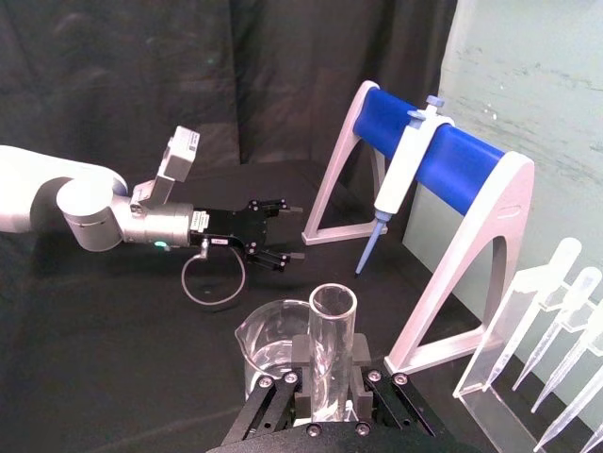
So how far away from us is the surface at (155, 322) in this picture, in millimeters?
Close to 485 mm.
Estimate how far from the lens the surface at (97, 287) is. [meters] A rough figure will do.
Estimated at 0.53 m.
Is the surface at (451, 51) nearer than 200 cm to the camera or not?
yes
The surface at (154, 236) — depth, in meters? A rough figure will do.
0.46 m from the camera.
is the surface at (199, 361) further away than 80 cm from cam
no
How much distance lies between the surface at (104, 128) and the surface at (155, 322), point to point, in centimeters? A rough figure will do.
About 48 cm, straight-line.
